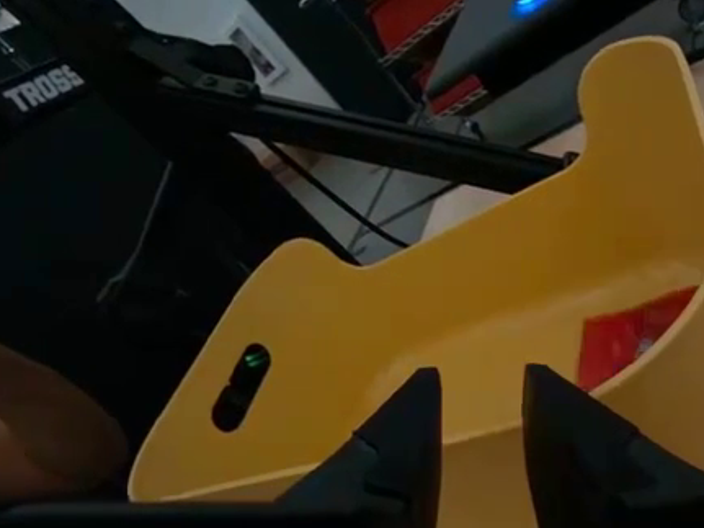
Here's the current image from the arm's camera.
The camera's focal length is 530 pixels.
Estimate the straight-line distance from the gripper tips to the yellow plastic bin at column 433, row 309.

23.8 centimetres.

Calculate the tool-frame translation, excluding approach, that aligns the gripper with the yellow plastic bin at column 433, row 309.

Left by 0.2 centimetres; down by 7.6 centimetres.

